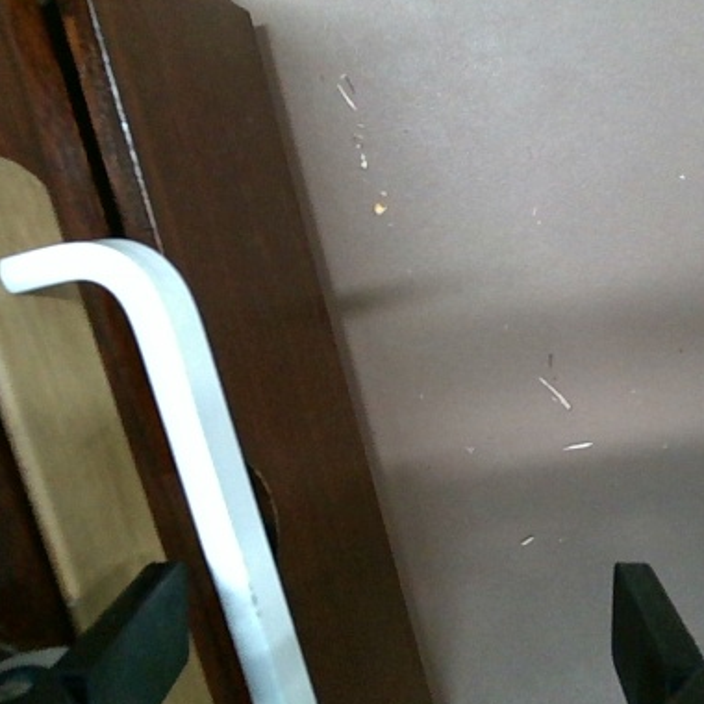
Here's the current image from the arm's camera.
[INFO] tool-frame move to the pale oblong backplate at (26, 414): 7.0 cm to the left; 4.4 cm up; 2.5 cm back
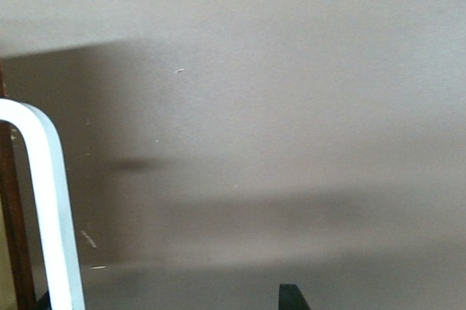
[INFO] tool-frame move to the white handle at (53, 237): 4.1 cm to the left; 3.9 cm up; 3.9 cm back
